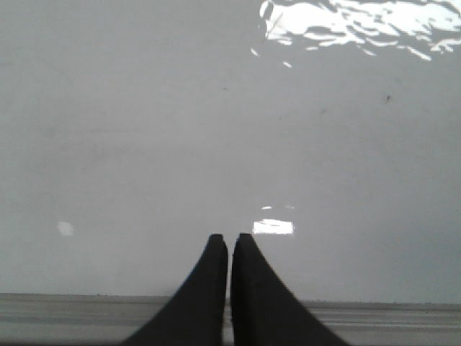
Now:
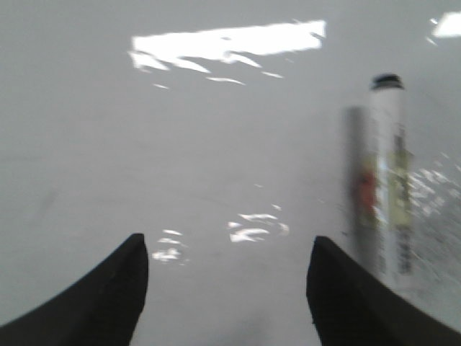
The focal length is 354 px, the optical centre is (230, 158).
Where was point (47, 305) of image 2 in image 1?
on the gripper
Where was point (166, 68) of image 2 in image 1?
out of view
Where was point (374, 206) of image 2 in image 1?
out of view
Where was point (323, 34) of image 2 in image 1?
out of view
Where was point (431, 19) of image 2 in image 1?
out of view
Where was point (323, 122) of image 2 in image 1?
out of view
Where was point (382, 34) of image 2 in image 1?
out of view
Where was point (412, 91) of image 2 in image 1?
out of view
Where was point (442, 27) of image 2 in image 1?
out of view
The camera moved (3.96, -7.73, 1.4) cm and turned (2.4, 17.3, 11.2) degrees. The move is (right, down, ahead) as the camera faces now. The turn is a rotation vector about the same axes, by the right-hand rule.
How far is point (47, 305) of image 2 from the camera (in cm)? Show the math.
Match in image 1: it moves with the camera, so can't triangulate
Depth by eye: about 7.2 cm
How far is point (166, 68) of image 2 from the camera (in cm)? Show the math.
Match in image 1: out of view, so can't triangulate
Depth by eye: about 19.2 cm
